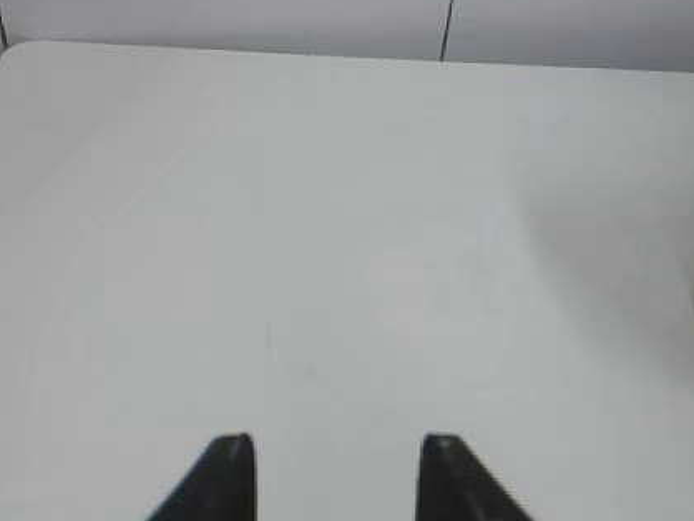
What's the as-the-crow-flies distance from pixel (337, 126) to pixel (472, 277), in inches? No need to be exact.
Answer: 7 inches
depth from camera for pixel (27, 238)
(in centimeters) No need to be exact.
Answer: 51 centimeters
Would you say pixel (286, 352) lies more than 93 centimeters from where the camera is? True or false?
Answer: false
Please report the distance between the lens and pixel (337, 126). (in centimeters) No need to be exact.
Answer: 62 centimeters
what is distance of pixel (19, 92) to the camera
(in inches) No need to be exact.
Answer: 25 inches
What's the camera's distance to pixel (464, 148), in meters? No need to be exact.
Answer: 0.61 meters
